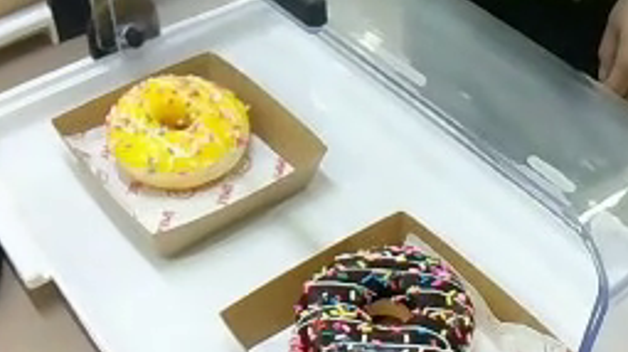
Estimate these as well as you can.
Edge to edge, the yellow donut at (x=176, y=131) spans 3.6 inches.
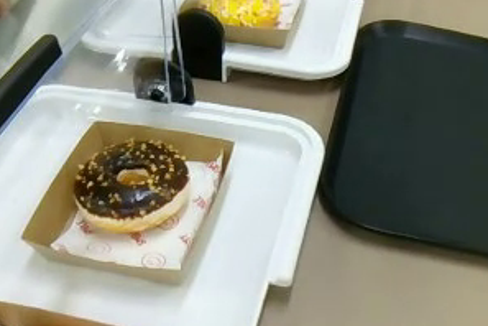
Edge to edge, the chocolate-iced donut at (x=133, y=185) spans 3.6 inches.
